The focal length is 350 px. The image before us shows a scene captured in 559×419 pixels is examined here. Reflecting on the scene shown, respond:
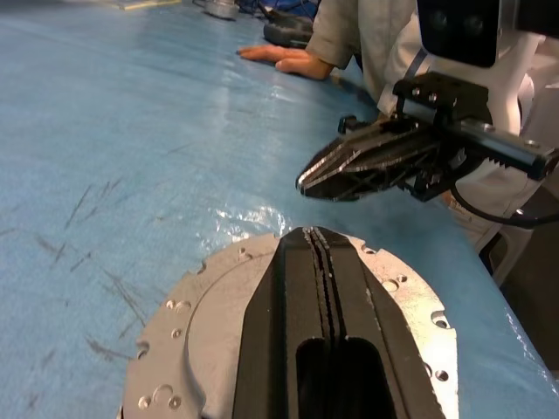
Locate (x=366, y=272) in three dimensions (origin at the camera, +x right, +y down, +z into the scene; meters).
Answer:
(0.019, 0.013, 0.075)

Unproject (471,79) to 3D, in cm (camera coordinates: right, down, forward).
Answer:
(10.0, -6.9, 17.7)

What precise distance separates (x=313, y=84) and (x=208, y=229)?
0.438m

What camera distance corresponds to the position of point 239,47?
65.8 centimetres

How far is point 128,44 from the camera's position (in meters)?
0.488

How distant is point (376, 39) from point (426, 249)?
0.359 metres

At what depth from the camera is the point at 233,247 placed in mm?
135

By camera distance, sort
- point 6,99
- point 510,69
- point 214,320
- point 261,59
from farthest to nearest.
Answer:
point 261,59 → point 6,99 → point 510,69 → point 214,320

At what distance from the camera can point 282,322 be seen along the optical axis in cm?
6.4

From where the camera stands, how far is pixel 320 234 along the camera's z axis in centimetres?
9.1

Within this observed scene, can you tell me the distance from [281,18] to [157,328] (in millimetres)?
991

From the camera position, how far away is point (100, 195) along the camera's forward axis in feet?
0.703

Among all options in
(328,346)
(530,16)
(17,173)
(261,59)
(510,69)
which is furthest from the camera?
(261,59)

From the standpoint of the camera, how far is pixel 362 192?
0.156 meters

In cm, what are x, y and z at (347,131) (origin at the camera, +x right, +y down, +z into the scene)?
(3.7, -4.4, 18.9)

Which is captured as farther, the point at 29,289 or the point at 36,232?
the point at 36,232

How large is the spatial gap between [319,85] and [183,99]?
0.278 meters

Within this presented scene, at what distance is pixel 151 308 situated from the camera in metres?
0.159

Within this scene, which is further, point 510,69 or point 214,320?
point 510,69

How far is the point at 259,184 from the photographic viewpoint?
272 mm

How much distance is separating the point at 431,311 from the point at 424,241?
0.168m

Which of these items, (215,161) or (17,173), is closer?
(17,173)
